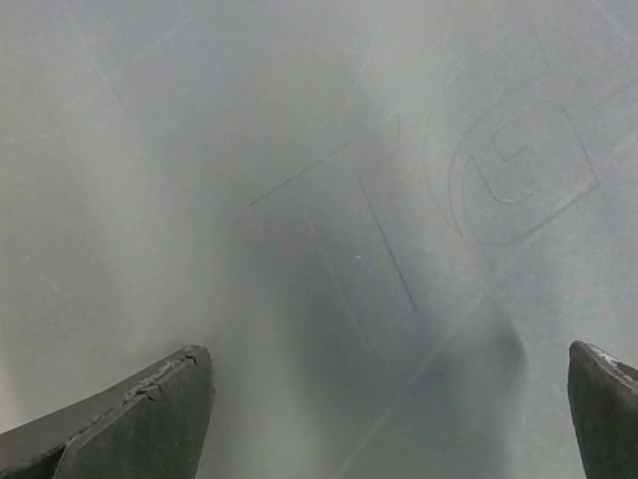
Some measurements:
Relative to the camera, the spot at pixel 55,63 sits at a depth of 16.1 cm.
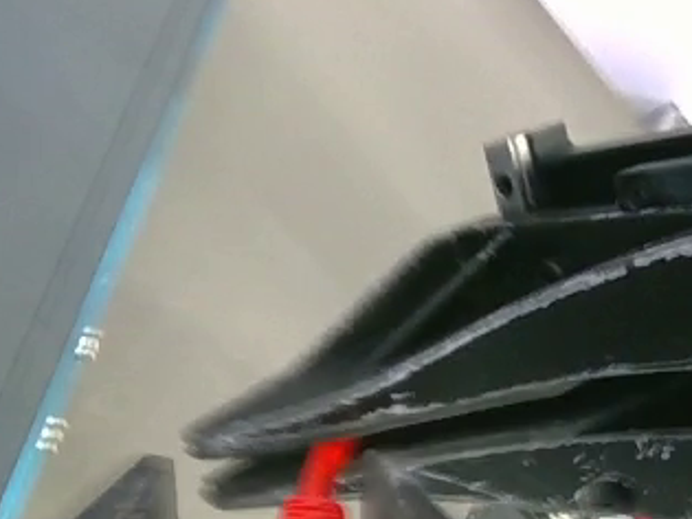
Relative to the camera, the spot at pixel 225,115 sits at a depth of 48.7 cm.
